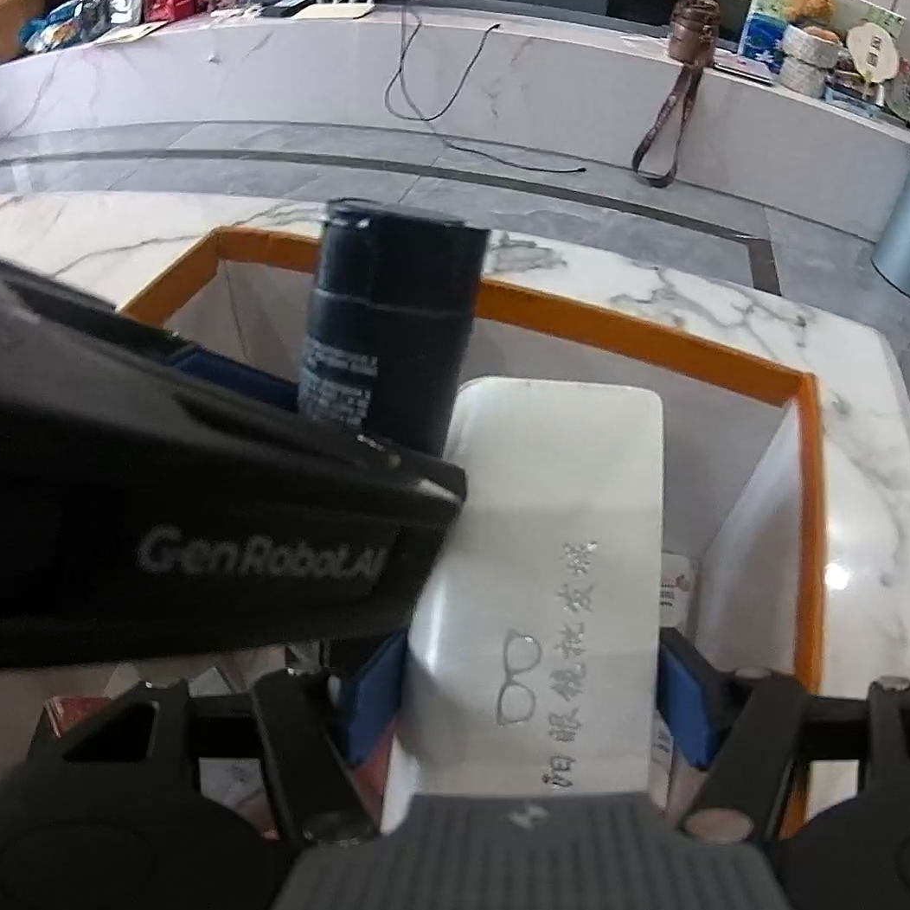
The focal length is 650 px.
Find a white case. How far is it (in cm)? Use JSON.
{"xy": [554, 547], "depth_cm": 14.3}
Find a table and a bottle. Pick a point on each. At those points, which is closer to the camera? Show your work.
Table: pixel (869, 391), depth ~ 36.6 cm
Bottle: pixel (394, 339), depth ~ 12.4 cm
Comparison: 12.4 < 36.6
Closer to the camera: bottle
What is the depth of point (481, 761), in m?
0.125
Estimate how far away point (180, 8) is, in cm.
132.3
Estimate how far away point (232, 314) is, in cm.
22.2
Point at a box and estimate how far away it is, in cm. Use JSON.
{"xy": [627, 335], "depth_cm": 18.9}
